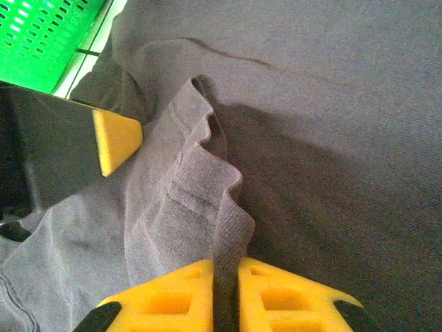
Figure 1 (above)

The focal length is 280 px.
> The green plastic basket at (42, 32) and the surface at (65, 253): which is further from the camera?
green plastic basket at (42, 32)
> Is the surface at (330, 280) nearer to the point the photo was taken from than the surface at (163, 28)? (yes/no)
Yes.
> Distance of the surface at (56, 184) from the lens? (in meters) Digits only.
0.134
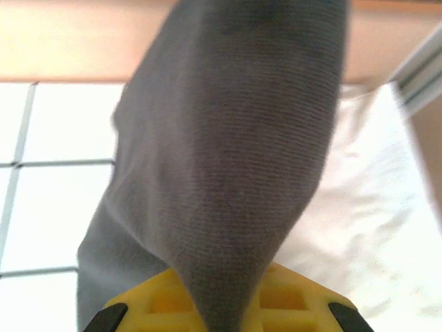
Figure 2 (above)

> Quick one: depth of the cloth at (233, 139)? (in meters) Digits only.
0.065
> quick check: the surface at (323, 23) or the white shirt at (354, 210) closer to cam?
surface at (323, 23)
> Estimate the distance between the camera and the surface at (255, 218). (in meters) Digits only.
0.061
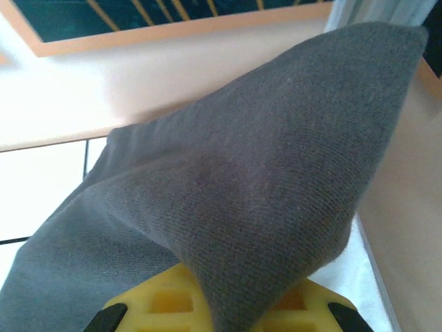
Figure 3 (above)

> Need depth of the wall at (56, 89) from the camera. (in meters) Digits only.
0.229
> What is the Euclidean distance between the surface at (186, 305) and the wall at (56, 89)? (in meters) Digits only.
0.227
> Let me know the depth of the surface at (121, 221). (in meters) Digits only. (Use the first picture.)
0.171
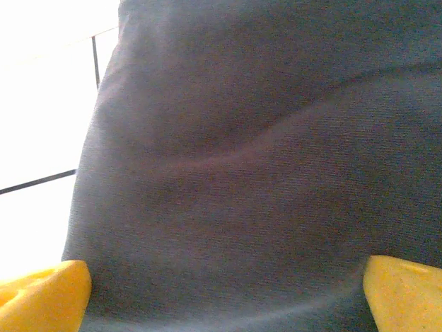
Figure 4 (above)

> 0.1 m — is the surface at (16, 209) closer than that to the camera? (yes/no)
No.
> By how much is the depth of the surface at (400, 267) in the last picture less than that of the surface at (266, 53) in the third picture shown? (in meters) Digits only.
0.149
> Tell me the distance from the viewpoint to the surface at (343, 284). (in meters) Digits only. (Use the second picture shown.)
0.237
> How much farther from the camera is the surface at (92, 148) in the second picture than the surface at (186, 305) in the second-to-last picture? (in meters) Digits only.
0.213
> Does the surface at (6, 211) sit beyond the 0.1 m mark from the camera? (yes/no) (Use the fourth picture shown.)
Yes.
